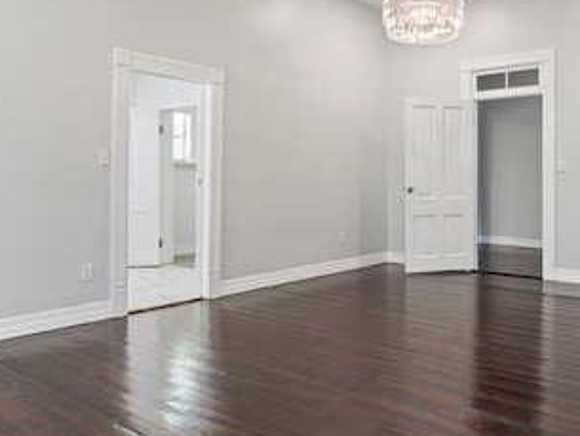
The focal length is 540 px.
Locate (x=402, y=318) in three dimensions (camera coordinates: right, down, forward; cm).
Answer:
(91, 79, 427)

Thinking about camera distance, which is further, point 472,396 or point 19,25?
point 19,25

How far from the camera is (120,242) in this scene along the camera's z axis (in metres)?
4.58

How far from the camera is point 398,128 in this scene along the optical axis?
275 inches

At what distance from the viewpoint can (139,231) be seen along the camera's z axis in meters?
7.21

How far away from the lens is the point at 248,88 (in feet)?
17.9

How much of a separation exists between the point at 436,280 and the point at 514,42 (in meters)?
2.84

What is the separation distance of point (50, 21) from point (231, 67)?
164cm

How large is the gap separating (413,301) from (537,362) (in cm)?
174

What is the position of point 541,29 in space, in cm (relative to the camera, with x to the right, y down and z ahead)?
(277, -208, 553)

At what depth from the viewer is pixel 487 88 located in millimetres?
6171

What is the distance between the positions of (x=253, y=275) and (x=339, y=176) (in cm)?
165

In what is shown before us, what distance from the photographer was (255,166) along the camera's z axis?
5570 mm

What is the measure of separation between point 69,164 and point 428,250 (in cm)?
388

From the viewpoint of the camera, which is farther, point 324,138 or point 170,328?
point 324,138

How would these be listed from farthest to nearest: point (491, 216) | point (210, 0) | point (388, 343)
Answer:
point (491, 216) → point (210, 0) → point (388, 343)

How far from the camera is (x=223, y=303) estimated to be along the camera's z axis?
502 centimetres

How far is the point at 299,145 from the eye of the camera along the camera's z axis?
5.98 m

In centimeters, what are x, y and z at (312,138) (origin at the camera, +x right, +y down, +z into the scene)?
(28, -92, 611)

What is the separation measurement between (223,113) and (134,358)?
8.27ft

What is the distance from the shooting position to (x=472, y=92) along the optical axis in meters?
6.20

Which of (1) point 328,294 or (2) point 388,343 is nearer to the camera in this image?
(2) point 388,343

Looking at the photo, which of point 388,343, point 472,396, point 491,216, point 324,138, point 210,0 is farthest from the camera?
point 491,216
